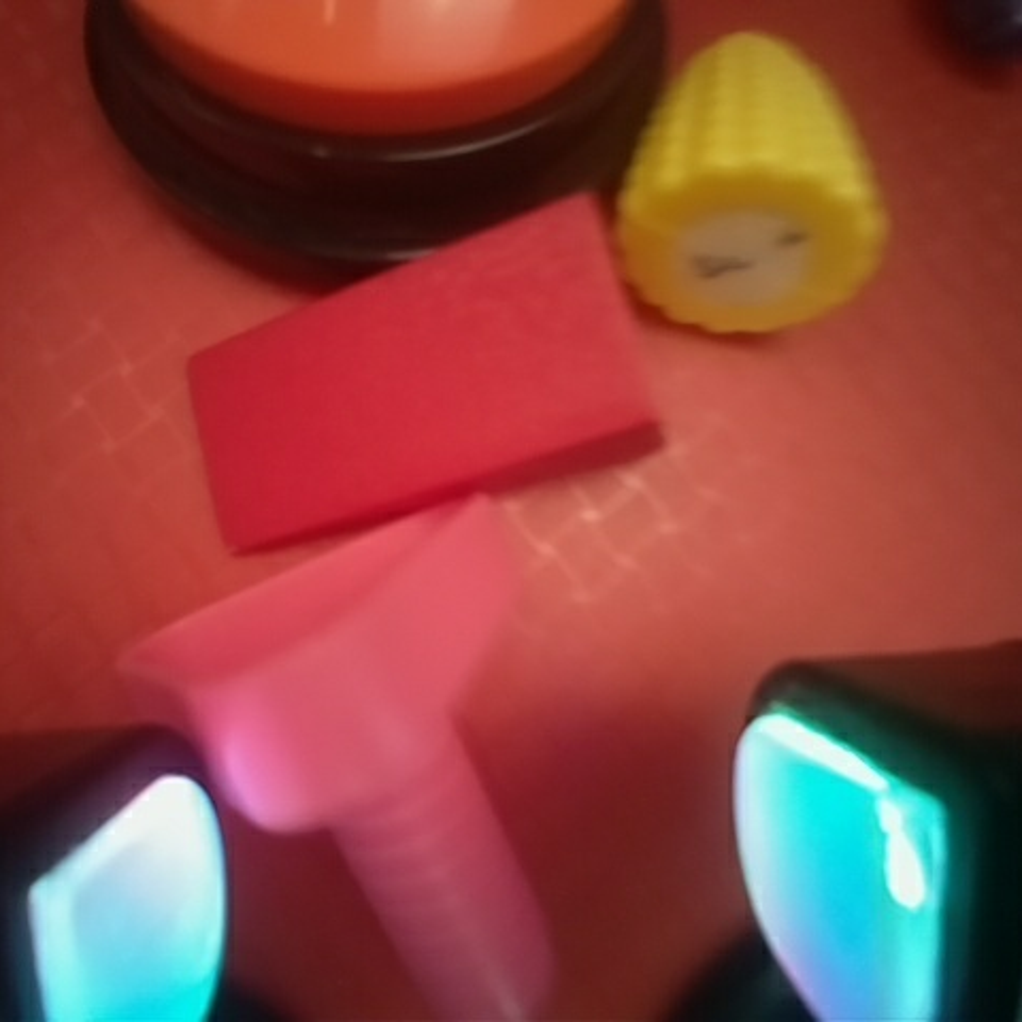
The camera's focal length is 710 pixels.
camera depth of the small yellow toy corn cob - 8.1 cm.
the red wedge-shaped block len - 5.8 cm.
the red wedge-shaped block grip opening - 3.0 cm.
